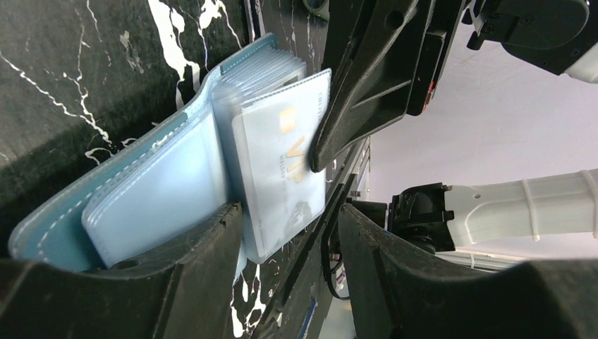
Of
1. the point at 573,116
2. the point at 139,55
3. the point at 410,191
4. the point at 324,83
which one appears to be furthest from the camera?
the point at 573,116

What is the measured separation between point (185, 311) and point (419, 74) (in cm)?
17.2

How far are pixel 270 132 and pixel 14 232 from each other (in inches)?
3.47

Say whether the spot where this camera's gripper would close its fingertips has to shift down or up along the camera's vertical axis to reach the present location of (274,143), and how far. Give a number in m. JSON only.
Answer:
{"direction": "up", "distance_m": 0.030}

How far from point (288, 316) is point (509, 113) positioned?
55.2 centimetres

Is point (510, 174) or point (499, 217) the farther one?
point (510, 174)

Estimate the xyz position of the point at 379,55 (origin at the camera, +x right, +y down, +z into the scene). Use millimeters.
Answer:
(42, -57, 148)

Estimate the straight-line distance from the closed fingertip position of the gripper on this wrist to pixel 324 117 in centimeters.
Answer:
4.8

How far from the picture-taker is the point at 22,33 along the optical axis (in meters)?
0.073

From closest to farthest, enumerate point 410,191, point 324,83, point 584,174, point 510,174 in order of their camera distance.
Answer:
point 324,83 → point 584,174 → point 410,191 → point 510,174

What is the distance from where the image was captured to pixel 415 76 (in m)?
0.178

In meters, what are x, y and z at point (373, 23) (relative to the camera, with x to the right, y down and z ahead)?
(0.039, -0.072, 0.147)

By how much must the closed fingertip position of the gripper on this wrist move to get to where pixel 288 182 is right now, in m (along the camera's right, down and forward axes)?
(0.000, -0.013, 0.005)

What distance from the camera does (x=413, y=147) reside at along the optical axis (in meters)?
0.658

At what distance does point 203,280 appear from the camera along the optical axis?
0.291ft

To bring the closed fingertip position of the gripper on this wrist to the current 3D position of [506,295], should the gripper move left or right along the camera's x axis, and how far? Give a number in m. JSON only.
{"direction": "right", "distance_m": 0.029}

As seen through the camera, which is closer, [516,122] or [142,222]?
[142,222]

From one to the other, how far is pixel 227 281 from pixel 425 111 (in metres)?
0.602

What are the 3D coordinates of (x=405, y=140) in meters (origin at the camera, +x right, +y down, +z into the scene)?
(0.241, -0.070, 0.659)

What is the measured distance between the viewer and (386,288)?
0.075m

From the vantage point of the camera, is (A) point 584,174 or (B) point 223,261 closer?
(B) point 223,261

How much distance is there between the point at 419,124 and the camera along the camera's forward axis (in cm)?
63.2

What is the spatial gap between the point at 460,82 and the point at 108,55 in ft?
2.033

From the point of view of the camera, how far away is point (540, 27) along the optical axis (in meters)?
0.192

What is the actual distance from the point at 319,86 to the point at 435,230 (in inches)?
11.94

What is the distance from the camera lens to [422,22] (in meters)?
0.157

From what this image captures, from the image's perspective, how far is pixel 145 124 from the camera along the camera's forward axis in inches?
4.30
